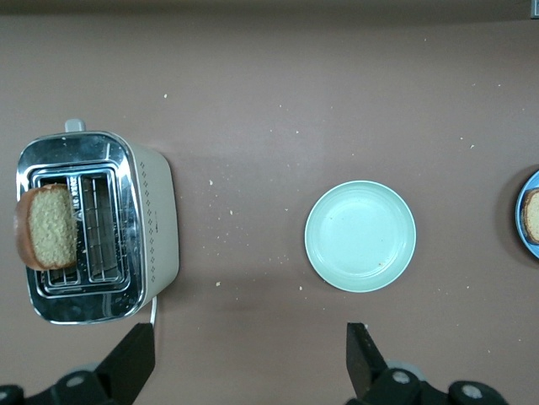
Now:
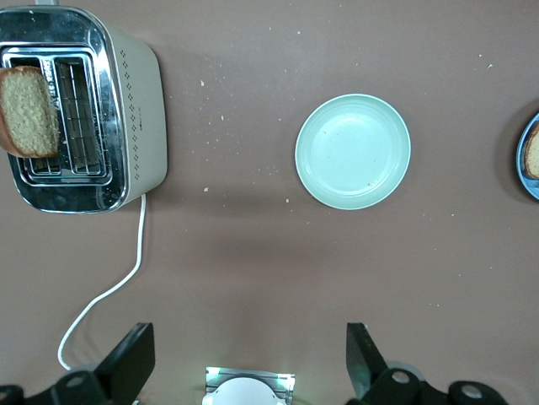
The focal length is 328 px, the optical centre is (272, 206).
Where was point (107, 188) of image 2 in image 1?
[124, 294]
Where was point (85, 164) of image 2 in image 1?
[101, 270]
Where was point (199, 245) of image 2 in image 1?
[212, 344]
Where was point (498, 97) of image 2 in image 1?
[486, 172]
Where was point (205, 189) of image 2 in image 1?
[217, 283]
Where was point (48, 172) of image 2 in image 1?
[64, 282]
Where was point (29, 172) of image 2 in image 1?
[46, 284]
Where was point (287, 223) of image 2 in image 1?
[303, 311]
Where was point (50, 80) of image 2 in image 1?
[75, 194]
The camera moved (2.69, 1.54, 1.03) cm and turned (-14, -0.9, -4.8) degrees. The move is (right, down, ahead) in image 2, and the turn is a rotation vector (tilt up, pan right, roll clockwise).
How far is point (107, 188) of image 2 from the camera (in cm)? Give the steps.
Same point in image 1: (124, 294)
Lens distortion: small
Without the rotation = (124, 294) rotated by (14, 0.9, 4.8) degrees = (131, 200)
Shift in x = 131 − 107 = 24 px
Pixels from centre = 131 − 272 = -141 px
Depth = (focal length × move right − pixels from centre × move ahead) ÷ shift = (328 × 2.69 − (-141) × 1.03) ÷ 24 = (882.32 − (-145.23)) ÷ 24 = 1027.55 ÷ 24 = 42.8 cm
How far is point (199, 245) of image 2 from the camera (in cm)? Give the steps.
Same point in image 1: (212, 344)
Lens distortion: small
Without the rotation = (212, 344) rotated by (14, 0.9, 4.8) degrees = (214, 252)
Shift in x = 214 − 199 = 15 px
Pixels from centre = 214 − 272 = -58 px
Depth = (focal length × move right − pixels from centre × move ahead) ÷ shift = (328 × 2.69 − (-58) × 1.03) ÷ 15 = (882.32 − (-59.74)) ÷ 15 = 942.06 ÷ 15 = 62.8 cm
